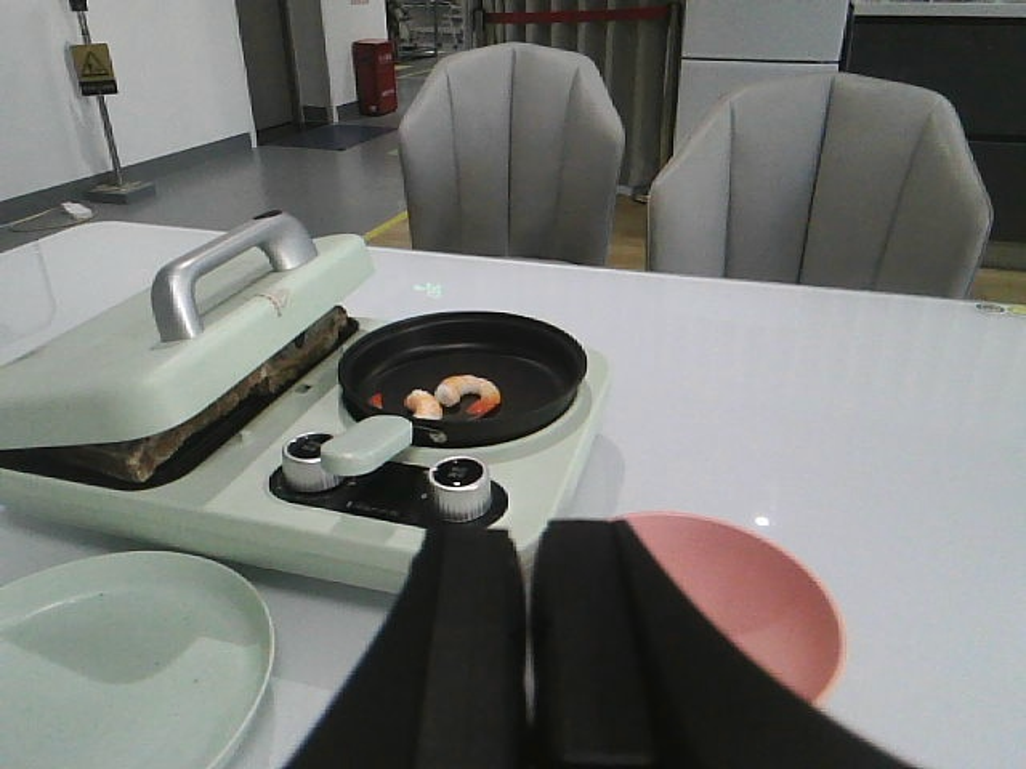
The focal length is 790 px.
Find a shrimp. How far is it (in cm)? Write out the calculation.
Location: (457, 385)
Edge pixels: (439, 383), (498, 404)
Size in pixels = sqrt((498 - 439)^2 + (404 - 383)^2) = 63 px
Actual size ≈ 4.1 cm
Distance from the camera = focal length * actual size / size in pixels = 790 * 4.1 / 63 = 51.4 cm
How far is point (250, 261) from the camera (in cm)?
56.7
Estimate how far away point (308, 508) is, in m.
0.407
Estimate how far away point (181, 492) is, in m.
0.423
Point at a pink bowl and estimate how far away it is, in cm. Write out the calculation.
Location: (757, 593)
Edge pixels: (661, 511), (841, 668)
Size in pixels = sqrt((841 - 661)^2 + (668 - 511)^2) = 239 px
Actual size ≈ 11.2 cm
Distance from the camera = focal length * actual size / size in pixels = 790 * 11.2 / 239 = 37.0 cm
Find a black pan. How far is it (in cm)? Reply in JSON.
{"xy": [533, 359], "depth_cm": 56.2}
